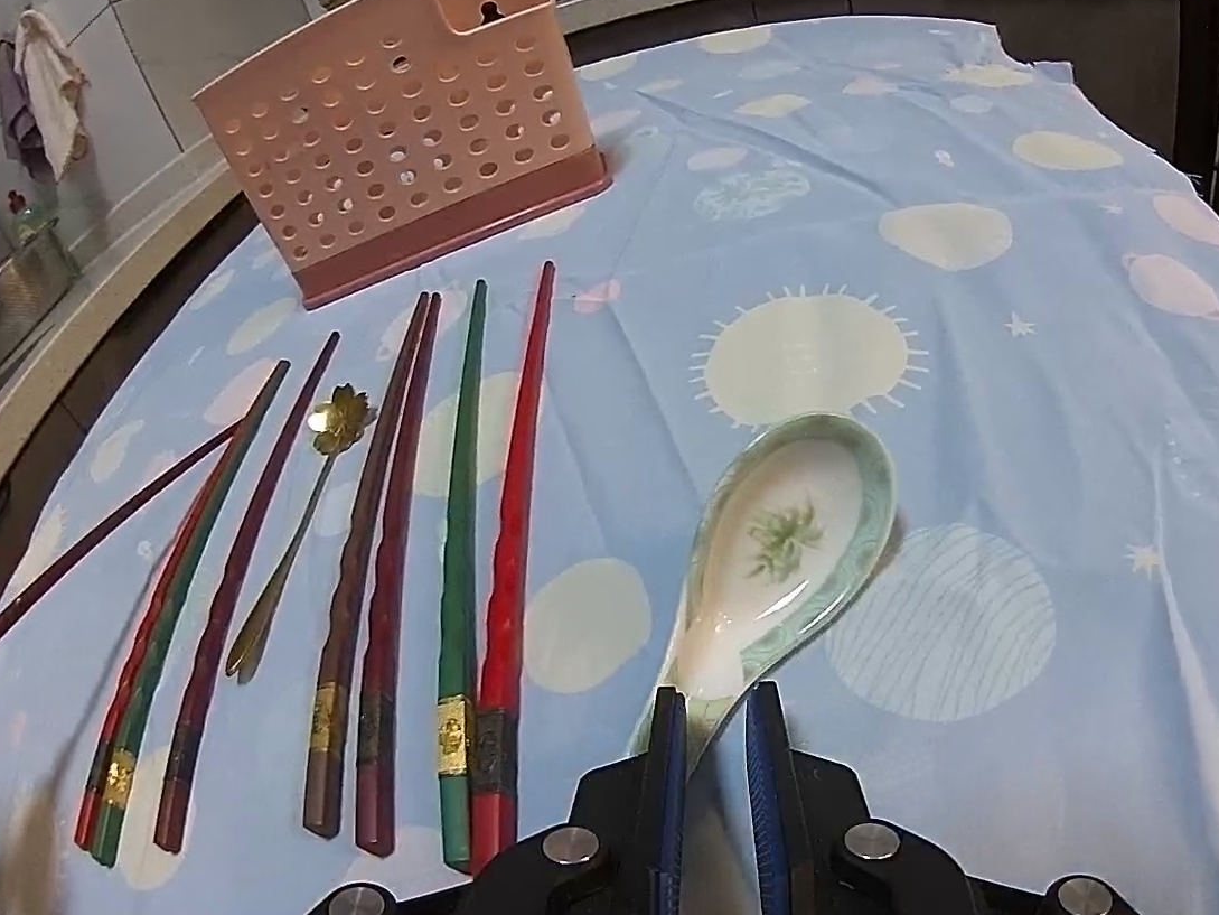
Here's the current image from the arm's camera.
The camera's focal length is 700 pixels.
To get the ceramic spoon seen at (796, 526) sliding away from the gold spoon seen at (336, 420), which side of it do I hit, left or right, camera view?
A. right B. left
B.
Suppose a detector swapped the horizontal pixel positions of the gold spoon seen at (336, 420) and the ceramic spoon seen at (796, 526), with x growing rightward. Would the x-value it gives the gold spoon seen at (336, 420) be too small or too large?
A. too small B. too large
B.
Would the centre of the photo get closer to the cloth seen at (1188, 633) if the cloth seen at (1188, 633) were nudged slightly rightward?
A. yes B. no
B.
